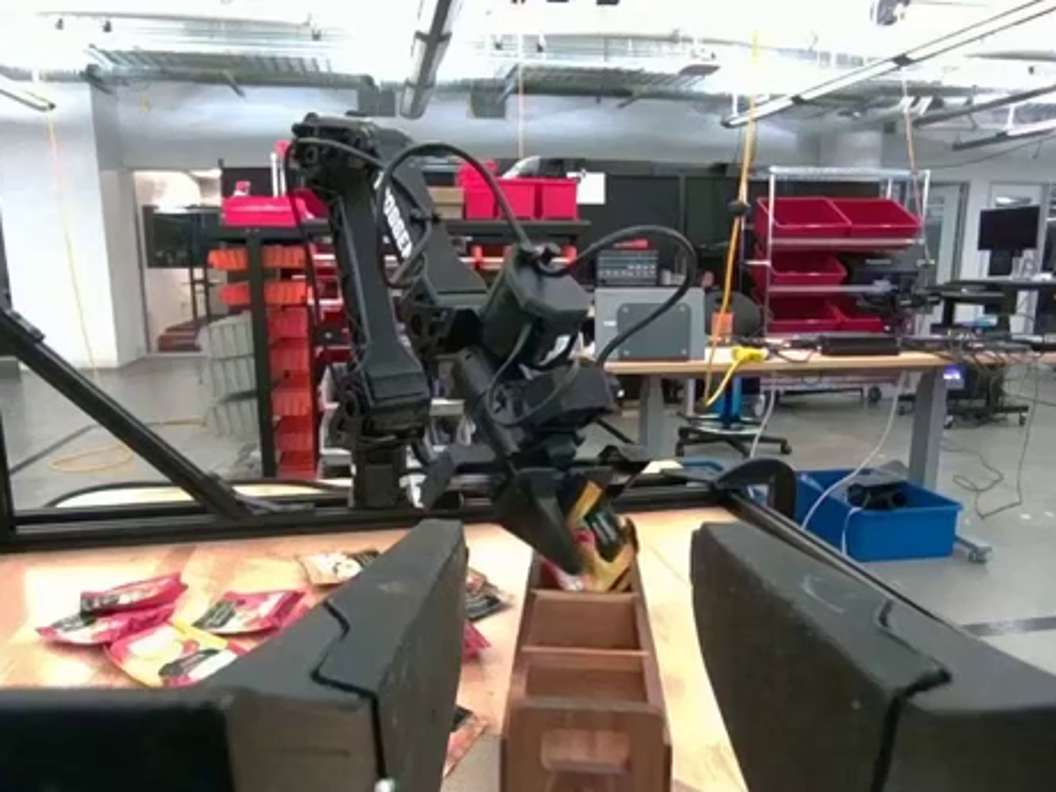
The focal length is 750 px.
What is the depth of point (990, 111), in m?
5.128
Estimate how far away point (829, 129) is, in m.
5.251
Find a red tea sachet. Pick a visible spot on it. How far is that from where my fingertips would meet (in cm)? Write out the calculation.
Where the fingertips would meet: pixel (575, 539), depth: about 10.9 cm
Red tea sachet: pixel (244, 611), depth: about 56.3 cm
Ahead = object depth - fingertip depth = 56.3 - 10.9 = 45.4 cm
Right of the fingertips: about -20.7 cm
Down from the fingertips: about 13.3 cm
Straight-line distance = sqrt(ahead^2 + right^2 + down^2) = sqrt(45.4^2 + (-20.7)^2 + 13.3^2) = 51.6 cm
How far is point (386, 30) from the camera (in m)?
4.375
